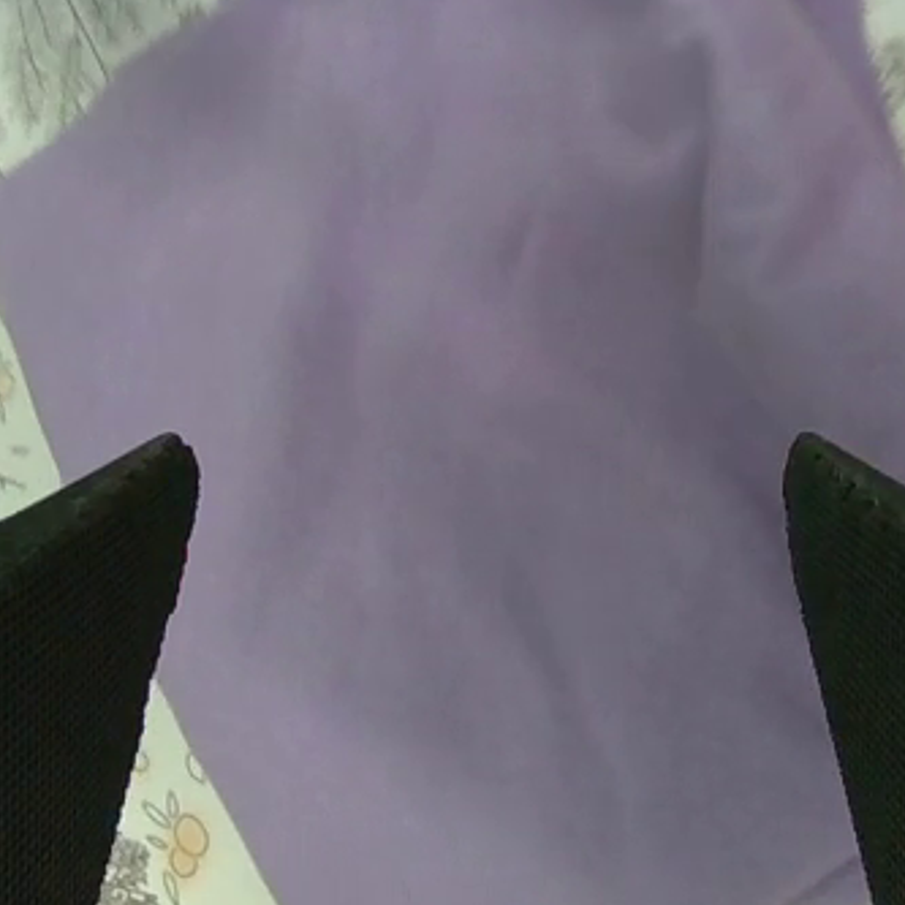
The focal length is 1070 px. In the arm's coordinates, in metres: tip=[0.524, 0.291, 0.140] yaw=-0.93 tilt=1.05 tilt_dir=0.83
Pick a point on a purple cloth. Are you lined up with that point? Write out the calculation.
Purple cloth: at (490, 240)
Going straight down, the gripper lands at: (627, 469)
Error right in the image ~ -0.033 m
Error up in the image ~ 0.056 m
Image right, in the arm's axes = (cos(yaw), sin(yaw)) = (cos(-0.93), sin(-0.93)) = (0.598, -0.802)
Image up, in the arm's axes = (-sin(yaw), cos(yaw)) = (0.802, 0.598)
Move = error right * image right + error up * image up = -0.033 * (0.598, -0.802) + 0.056 * (0.802, 0.598) = (0.025, 0.060) m
Target = tip + move = (0.524, 0.291) + (0.025, 0.060) = (0.549, 0.351) m
Distance to move = sqrt(0.025**2 + 0.060**2) = 0.065 m
Lined up (within 0.02 m)? 0.065 >= 0.02, so no
